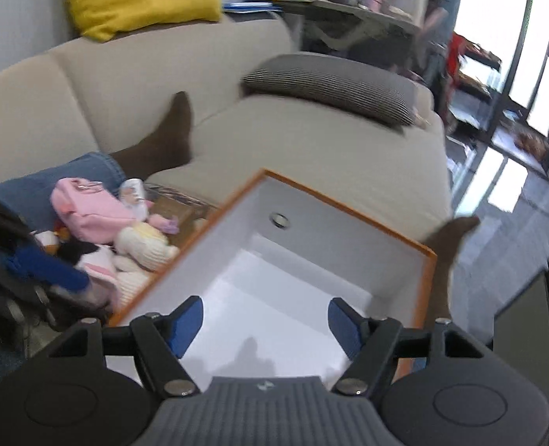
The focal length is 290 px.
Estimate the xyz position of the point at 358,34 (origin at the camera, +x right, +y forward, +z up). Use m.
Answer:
(0.381, 1.099, 0.852)

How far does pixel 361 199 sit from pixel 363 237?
20.6 cm

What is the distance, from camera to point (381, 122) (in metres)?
0.757

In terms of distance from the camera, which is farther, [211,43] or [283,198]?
[211,43]

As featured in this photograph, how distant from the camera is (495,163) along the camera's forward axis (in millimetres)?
1798

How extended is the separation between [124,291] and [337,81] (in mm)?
725

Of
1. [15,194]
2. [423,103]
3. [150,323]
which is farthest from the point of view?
[423,103]

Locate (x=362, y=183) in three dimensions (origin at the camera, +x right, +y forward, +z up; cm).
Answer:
(16.6, 54.0, 7.5)

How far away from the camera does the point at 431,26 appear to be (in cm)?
95.9

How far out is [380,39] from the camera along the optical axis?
3.522 feet

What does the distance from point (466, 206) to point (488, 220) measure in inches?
5.63

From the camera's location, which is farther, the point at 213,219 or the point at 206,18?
the point at 206,18

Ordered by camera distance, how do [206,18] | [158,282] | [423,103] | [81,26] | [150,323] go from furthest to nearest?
[423,103] > [206,18] > [81,26] > [158,282] > [150,323]

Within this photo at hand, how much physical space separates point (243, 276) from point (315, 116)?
1.711 ft

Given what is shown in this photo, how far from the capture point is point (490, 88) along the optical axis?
5.292 ft

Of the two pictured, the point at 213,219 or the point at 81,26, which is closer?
the point at 213,219

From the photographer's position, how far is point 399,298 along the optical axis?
0.312 meters

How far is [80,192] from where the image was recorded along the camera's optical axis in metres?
0.301

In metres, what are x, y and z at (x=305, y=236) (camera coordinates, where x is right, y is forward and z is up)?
(0.038, 0.362, -0.016)

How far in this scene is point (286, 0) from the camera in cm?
94.1

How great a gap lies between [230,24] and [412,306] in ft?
2.828

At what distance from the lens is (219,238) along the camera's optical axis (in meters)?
0.298

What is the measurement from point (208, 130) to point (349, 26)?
0.950 meters
